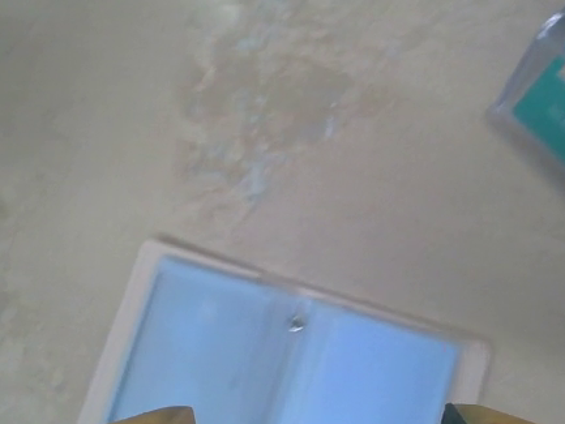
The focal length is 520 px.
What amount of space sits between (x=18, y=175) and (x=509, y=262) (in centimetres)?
24.8

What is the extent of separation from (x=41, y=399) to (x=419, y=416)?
176mm

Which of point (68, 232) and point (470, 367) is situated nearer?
point (470, 367)

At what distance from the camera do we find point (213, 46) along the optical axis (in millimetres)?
271

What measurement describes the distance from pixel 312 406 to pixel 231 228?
0.088m

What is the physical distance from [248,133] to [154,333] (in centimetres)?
10.3

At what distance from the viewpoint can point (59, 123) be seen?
284 millimetres

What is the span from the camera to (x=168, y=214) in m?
0.252

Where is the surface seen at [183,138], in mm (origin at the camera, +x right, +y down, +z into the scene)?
(-49, -36, 261)

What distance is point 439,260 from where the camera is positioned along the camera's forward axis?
0.212m

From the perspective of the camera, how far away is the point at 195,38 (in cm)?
27.5

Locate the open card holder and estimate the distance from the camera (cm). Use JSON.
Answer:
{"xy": [230, 352], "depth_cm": 22.3}

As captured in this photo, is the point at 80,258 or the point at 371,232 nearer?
the point at 371,232

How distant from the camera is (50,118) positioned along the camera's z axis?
11.29 inches

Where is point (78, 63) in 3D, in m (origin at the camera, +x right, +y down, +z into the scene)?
(-0.110, -0.080, 0.291)

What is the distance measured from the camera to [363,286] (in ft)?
0.716

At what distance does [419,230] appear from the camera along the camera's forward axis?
0.715ft

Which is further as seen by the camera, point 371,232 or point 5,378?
point 5,378
